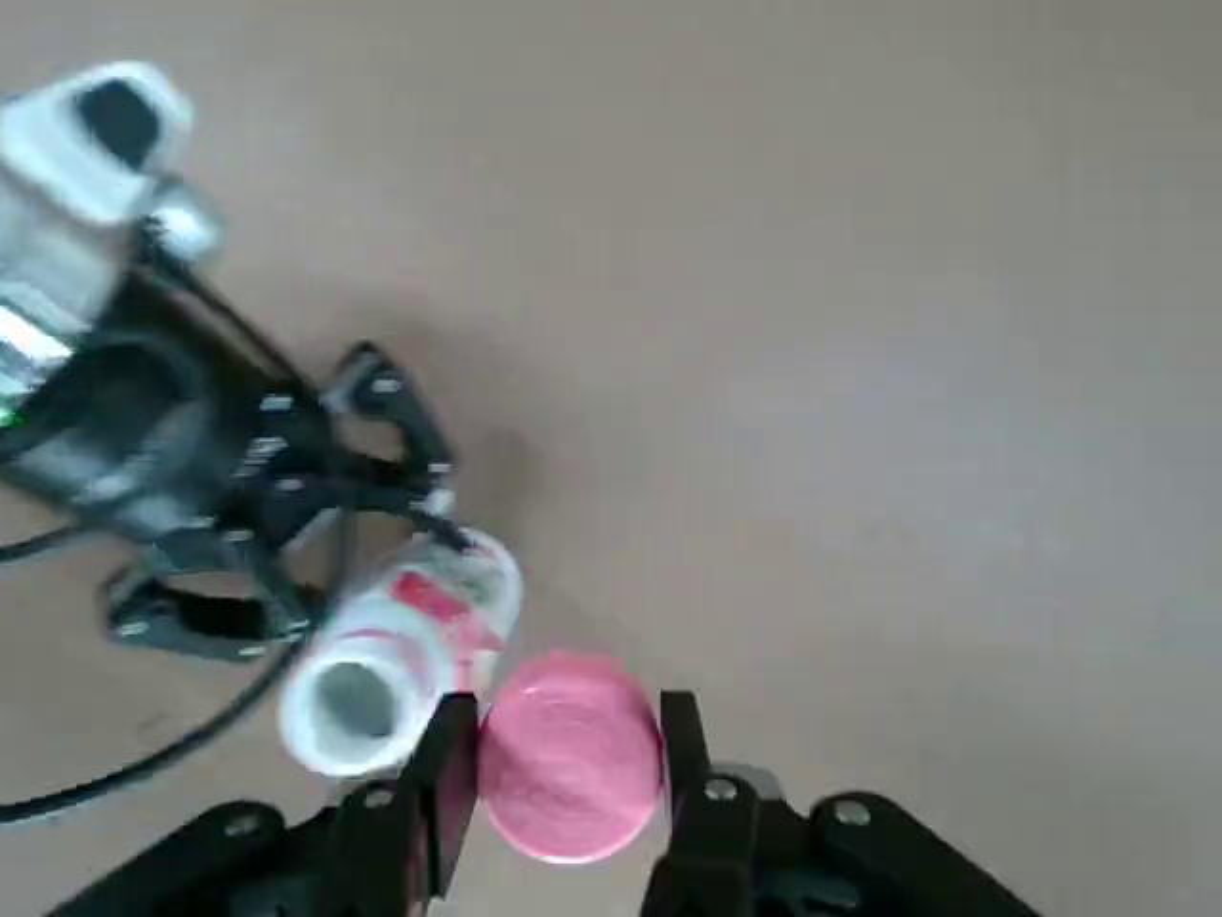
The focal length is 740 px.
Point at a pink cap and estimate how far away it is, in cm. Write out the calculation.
Position in the image: (568, 755)
Opposite edges: (570, 654), (570, 862)
Span in the image = 862 − 654 = 208 px
Real span ≈ 4.0 cm
Distance from the camera = focal length × real span ÷ span in the image = 740 × 4.0 ÷ 208 = 14.2 cm
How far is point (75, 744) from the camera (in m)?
0.396
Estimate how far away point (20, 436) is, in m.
0.189
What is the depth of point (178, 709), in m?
0.397
